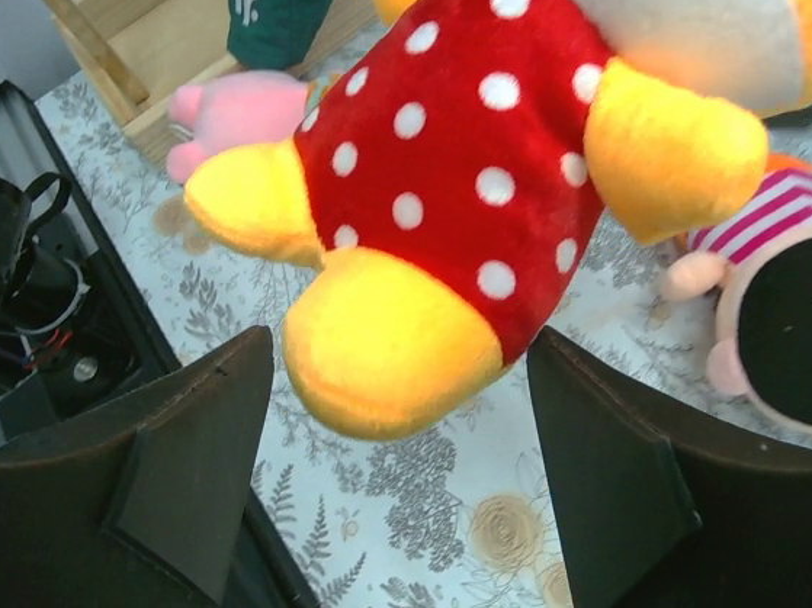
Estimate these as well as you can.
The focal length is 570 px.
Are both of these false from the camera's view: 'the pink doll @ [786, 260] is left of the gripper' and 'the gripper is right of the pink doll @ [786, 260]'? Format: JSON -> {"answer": "yes"}
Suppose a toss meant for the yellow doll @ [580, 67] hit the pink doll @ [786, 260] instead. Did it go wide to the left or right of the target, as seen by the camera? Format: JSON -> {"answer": "right"}
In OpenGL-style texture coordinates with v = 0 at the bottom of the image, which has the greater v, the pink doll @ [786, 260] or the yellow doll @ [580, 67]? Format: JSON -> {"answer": "the yellow doll"}
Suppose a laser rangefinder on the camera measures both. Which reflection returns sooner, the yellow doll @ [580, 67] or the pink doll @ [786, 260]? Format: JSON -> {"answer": "the yellow doll"}
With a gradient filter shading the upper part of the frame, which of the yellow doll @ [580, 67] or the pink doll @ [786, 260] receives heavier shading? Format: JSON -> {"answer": "the yellow doll"}
